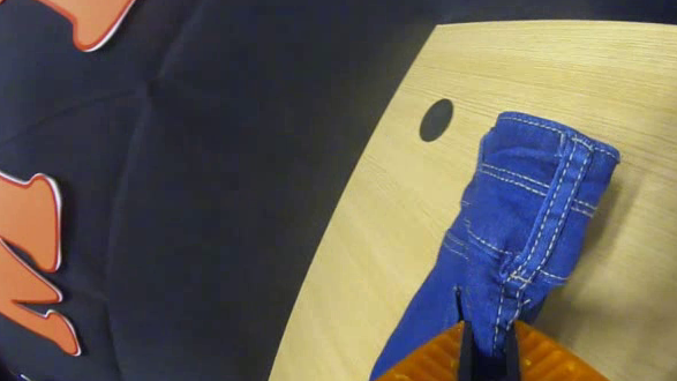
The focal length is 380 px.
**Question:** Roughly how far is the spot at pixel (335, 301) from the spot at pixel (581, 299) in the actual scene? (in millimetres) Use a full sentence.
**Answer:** A string stretched from the spot at pixel (335, 301) to the spot at pixel (581, 299) would measure 312 mm.

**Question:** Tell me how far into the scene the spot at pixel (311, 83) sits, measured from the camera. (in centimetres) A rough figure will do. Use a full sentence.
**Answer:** The estimated depth of the spot at pixel (311, 83) from the camera is 42 cm.

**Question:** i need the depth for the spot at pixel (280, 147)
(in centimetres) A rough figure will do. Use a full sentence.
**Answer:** Relative to the camera, the spot at pixel (280, 147) sits at a depth of 45 cm.

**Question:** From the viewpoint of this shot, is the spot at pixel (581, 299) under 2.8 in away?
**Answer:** No.

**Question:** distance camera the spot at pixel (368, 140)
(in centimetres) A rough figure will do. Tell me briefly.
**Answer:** The depth of the spot at pixel (368, 140) is 48 cm.

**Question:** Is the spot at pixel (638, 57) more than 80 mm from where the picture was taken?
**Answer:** Yes.

